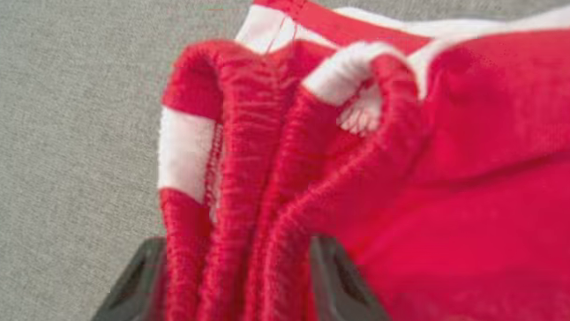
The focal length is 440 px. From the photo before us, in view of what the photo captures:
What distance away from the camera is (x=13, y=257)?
0.617 ft

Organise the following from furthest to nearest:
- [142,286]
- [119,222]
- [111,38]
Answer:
[111,38] → [119,222] → [142,286]

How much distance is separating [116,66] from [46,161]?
0.057 meters

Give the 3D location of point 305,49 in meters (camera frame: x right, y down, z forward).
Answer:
(0.006, -0.033, 0.137)

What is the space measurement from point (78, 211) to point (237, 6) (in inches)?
4.32

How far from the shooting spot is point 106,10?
8.08 inches

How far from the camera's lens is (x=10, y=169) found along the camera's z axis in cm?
20.2

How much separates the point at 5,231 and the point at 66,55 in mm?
92

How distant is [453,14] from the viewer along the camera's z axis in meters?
0.150

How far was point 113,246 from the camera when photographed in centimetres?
16.9

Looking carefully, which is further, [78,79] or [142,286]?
[78,79]

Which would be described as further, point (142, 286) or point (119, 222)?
point (119, 222)

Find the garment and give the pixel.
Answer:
(541, 205)

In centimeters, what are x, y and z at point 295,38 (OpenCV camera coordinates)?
(0.3, -3.7, 14.1)

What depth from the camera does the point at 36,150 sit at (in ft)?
0.648

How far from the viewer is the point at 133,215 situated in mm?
169

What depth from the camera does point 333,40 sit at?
5.47 inches

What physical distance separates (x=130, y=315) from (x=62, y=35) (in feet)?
0.595
